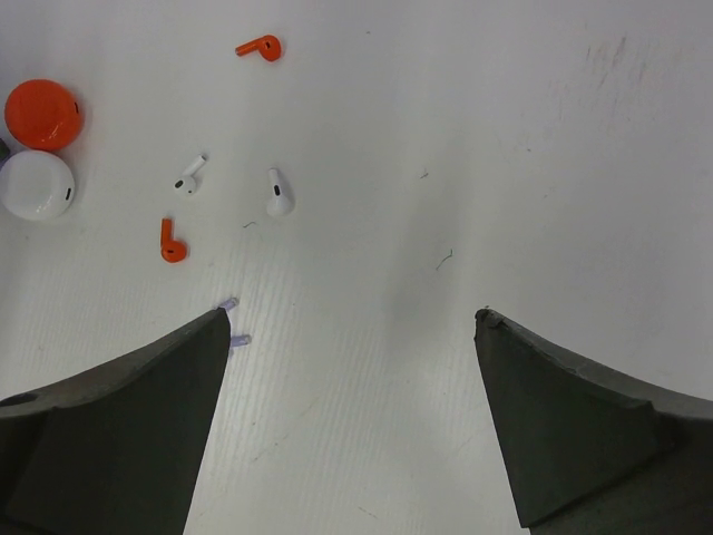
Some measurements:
Where along the depth axis is pixel (x=222, y=341), counting from the camera? Measure in inches.

5.6

Say how much deeper pixel (x=221, y=232) sits than pixel (x=40, y=506). Measure in inches.

9.4

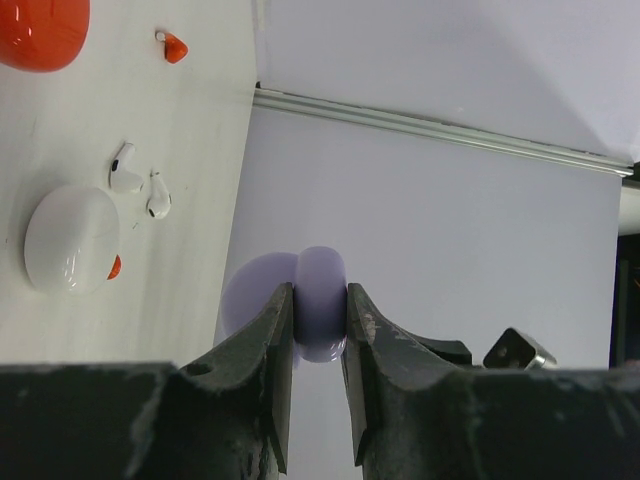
Where along the depth axis is pixel (x=476, y=20), counting from the camera? Measure in inches.

22.5

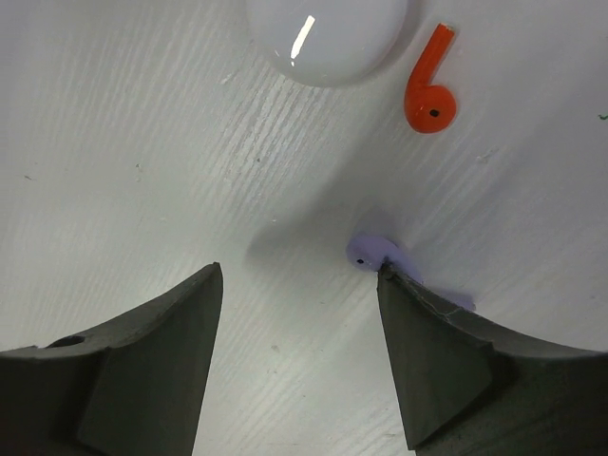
Where along the depth axis is pixel (x=195, y=270), counting from the camera? Measure in inches.

6.9

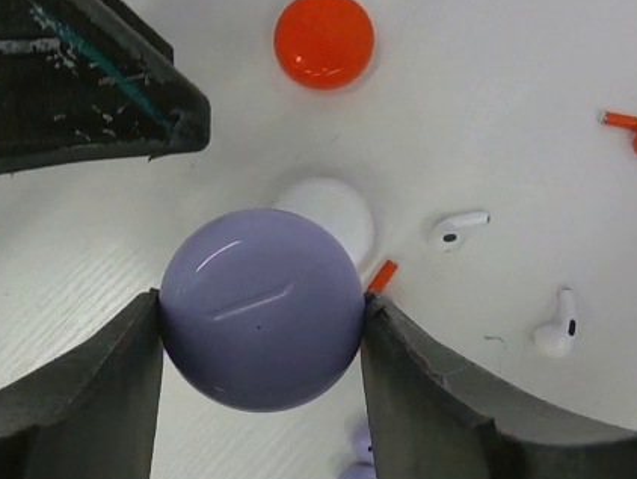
Where along the depth axis is pixel (x=103, y=460), counting from the camera? Measure in inches.

3.5

